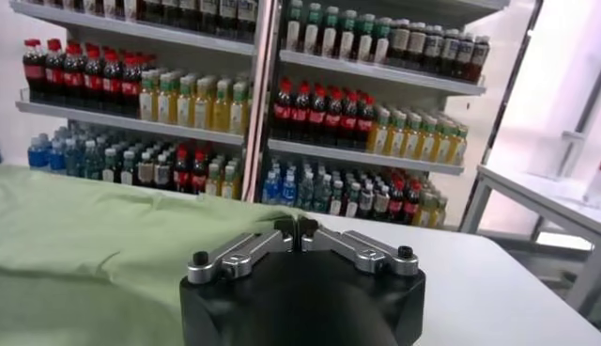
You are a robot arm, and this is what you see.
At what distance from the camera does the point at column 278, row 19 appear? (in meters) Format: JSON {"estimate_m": 1.09}
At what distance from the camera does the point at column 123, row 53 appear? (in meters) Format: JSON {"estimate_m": 1.32}
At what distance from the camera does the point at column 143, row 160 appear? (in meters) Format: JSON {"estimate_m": 1.28}
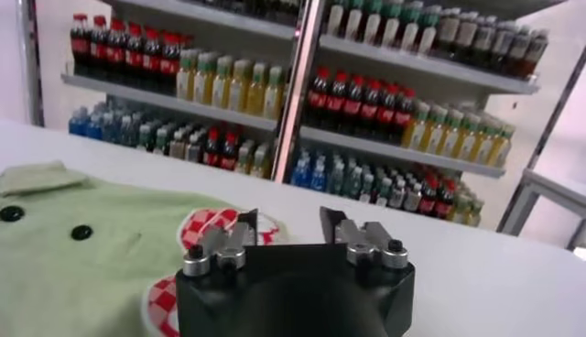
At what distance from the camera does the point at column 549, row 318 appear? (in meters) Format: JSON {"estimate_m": 0.29}
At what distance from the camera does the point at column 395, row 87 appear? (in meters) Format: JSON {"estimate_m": 1.21}
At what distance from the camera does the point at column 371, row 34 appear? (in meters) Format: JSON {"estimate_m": 1.15}
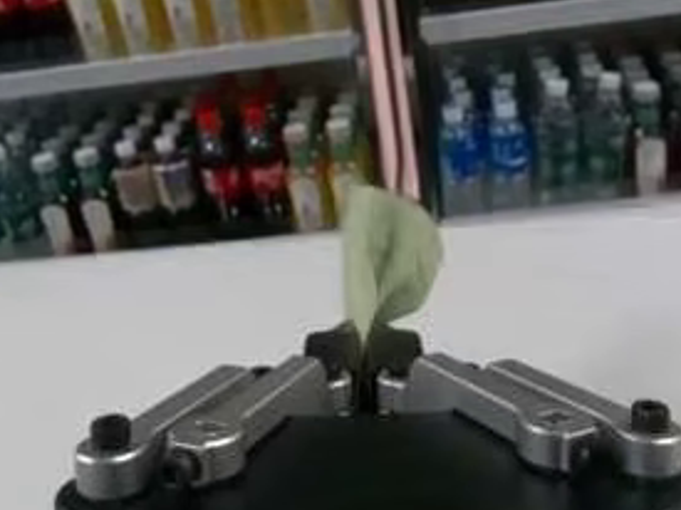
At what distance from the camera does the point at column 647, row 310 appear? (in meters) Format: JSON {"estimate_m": 0.35}
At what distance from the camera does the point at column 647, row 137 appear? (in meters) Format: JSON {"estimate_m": 1.20}
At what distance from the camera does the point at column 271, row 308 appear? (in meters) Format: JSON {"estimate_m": 0.39}
